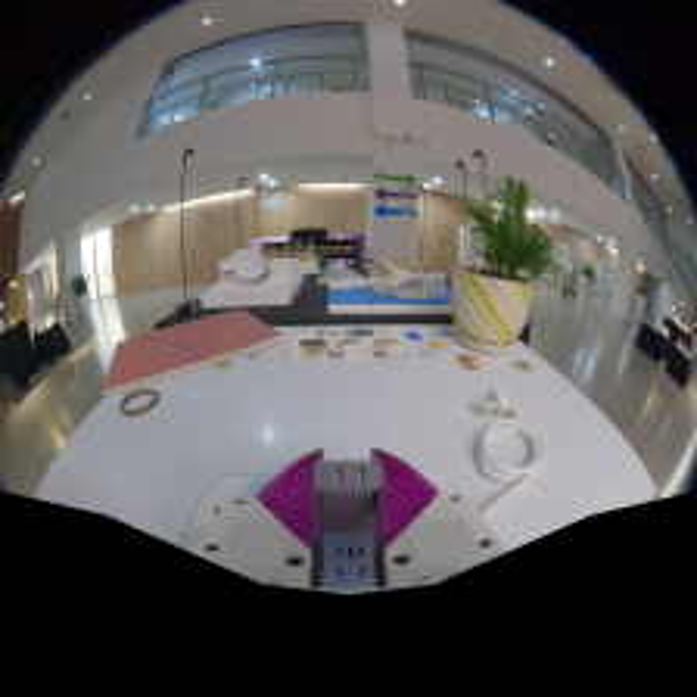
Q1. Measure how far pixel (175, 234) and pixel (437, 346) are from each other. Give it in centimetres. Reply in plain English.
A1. The distance separating pixel (175, 234) and pixel (437, 346) is roughly 647.5 cm.

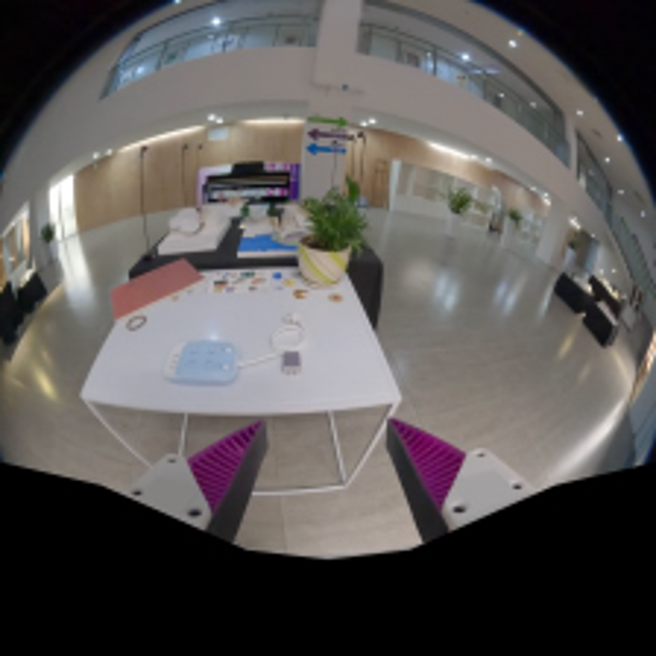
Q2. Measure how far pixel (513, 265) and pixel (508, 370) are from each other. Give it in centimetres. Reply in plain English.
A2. The distance separating pixel (513, 265) and pixel (508, 370) is roughly 393.1 cm.

